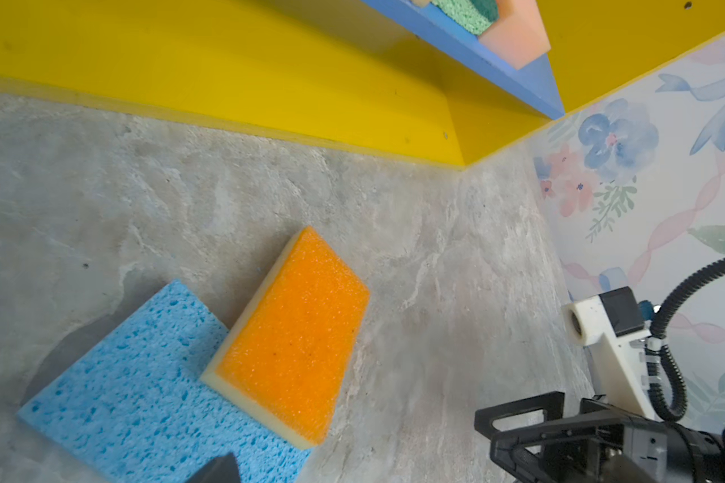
Q: After the wrist spins the camera half a turn around its viewing axis, where would the blue sponge at pixel <129, 410> be relative to the dark green sponge at pixel <468, 4>: left or right?
A: Right
Q: If some code reports x(the blue sponge at pixel <129, 410>) < x(the dark green sponge at pixel <468, 4>) for this photo, which way across the image, right or left, does its x-axis run?
A: Right
